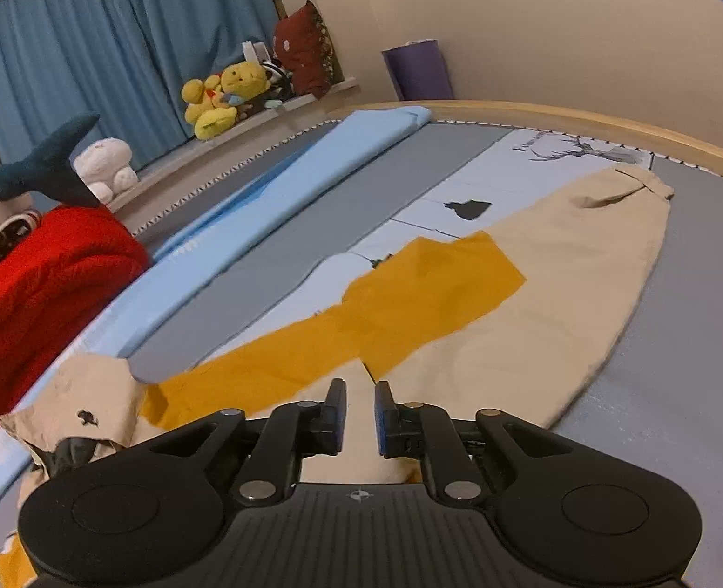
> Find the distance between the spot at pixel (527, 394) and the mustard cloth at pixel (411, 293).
About 13.8cm.
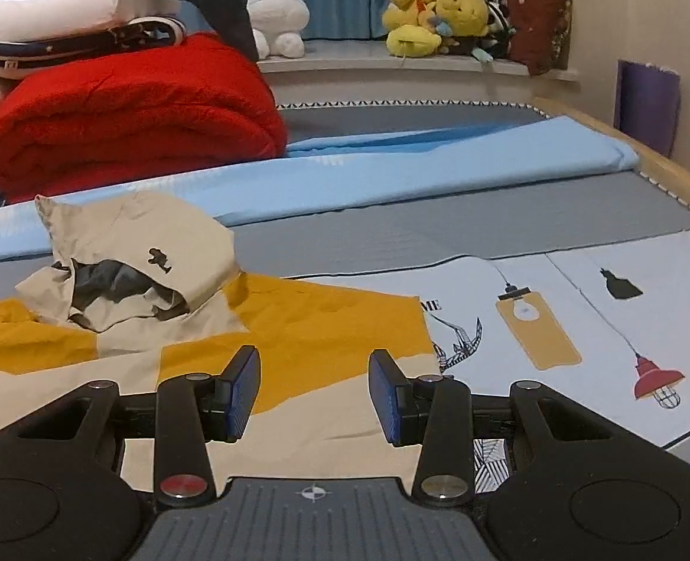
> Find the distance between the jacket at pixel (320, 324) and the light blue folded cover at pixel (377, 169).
About 38.4cm.
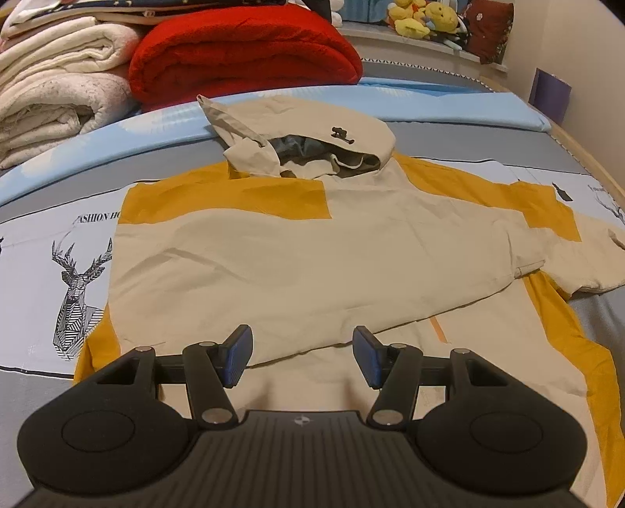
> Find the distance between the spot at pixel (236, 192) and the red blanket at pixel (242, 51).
About 41.0cm.
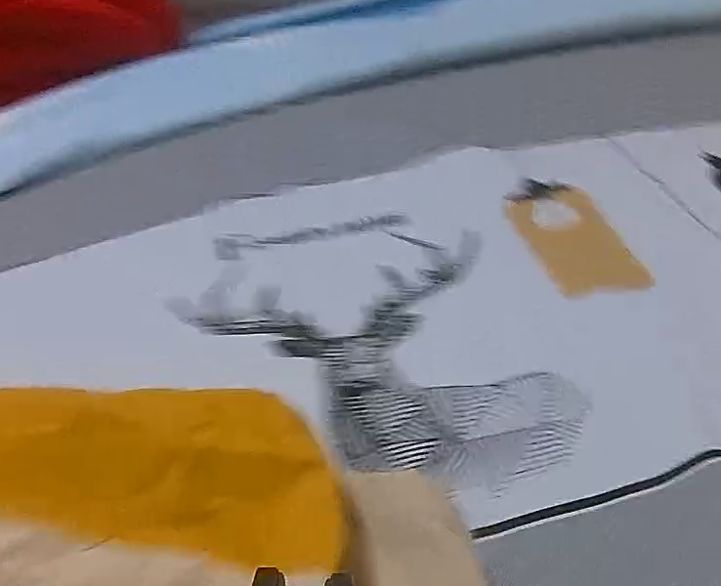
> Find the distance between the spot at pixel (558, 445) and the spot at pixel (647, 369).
About 7.0cm.
